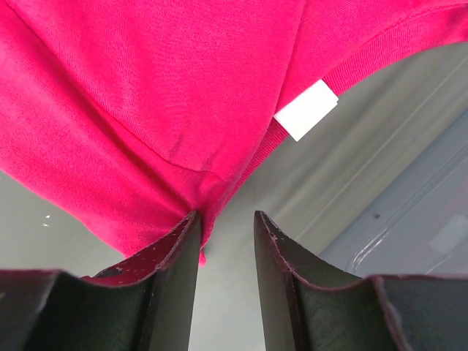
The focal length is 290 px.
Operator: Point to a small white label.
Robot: x=307, y=110
